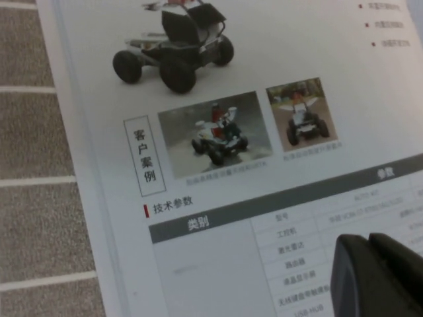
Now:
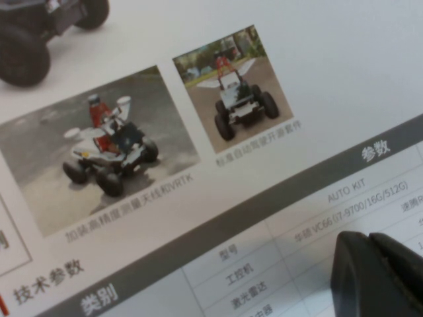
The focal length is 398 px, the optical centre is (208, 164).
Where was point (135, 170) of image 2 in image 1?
[232, 152]
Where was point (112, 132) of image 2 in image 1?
[222, 126]
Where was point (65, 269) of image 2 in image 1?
[182, 200]
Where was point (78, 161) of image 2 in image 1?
[200, 140]
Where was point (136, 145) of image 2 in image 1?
[235, 137]
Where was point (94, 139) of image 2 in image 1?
[211, 128]
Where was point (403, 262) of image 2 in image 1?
on the gripper
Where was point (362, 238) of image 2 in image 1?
on the gripper
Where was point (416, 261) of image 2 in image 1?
on the gripper
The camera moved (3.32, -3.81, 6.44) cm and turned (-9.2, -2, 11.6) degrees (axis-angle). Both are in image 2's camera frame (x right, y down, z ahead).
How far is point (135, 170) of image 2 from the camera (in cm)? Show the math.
Match in image 1: (232, 152)
Lens distortion: small
Corrected for the turn = (232, 152) rotated by (9.2, 2, -11.6) degrees = (237, 81)
Parallax in x = 237 − 135 = 102 px
Pixels from centre = 237 − 208 = 29 px
Depth = (focal length × move right − pixels from centre × move ahead) / parallax = (398 × 3.32 − 29 × 6.44) / 102 = (1321.36 − 186.76) / 102 = 1134.6 / 102 = 11.1 cm
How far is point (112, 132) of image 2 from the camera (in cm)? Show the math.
Match in image 1: (222, 126)
Lens distortion: small
Corrected for the turn = (222, 126) rotated by (9.2, 2, -11.6) degrees = (222, 57)
Parallax in x = 222 − 112 = 110 px
Pixels from centre = 222 − 208 = 14 px
Depth = (focal length × move right − pixels from centre × move ahead) / parallax = (398 × 3.32 − 14 × 6.44) / 110 = (1321.36 − 90.16) / 110 = 1231.2 / 110 = 11.2 cm
